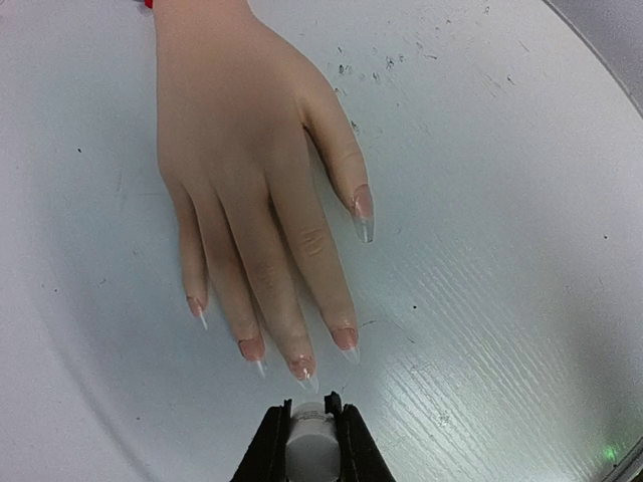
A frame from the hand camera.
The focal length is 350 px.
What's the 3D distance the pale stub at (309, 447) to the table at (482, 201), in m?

Around 0.132 meters, point to point.

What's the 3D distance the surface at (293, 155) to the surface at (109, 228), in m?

Around 0.113 meters, point to point.

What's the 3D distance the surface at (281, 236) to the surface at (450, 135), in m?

Around 0.096 meters, point to point.

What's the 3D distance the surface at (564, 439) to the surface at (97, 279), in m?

Around 0.275 meters, point to point.

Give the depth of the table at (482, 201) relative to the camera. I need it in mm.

Approximately 152 millimeters.

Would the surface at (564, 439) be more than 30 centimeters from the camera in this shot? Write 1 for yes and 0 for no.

0

